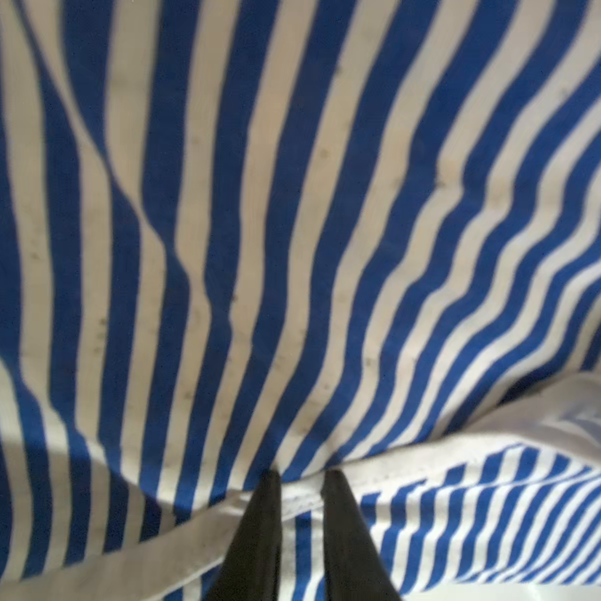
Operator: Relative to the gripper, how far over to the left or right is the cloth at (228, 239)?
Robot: Left 1.6 centimeters.
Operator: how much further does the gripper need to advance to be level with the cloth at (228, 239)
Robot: 0.8 centimeters.
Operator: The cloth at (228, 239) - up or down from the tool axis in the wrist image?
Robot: Up.
